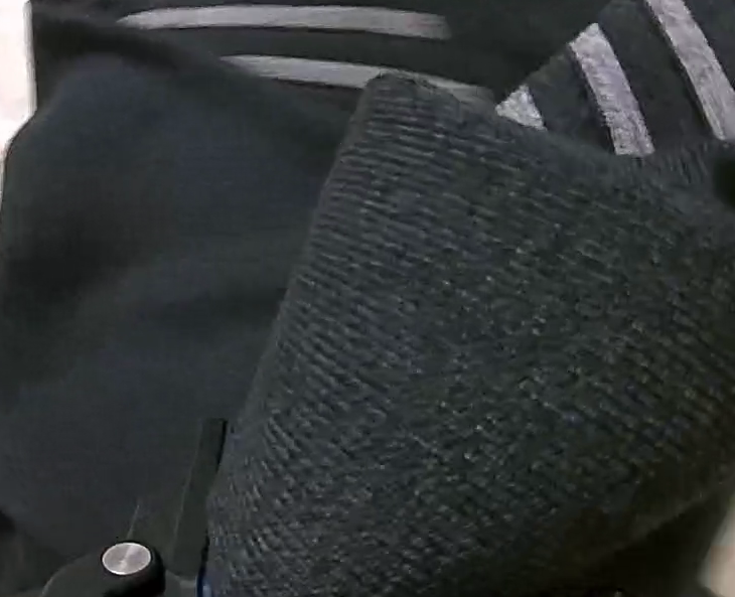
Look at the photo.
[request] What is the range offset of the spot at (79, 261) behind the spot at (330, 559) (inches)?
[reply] 6.3 inches
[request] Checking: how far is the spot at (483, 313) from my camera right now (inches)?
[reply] 2.4 inches
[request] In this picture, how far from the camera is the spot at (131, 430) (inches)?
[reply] 8.7 inches
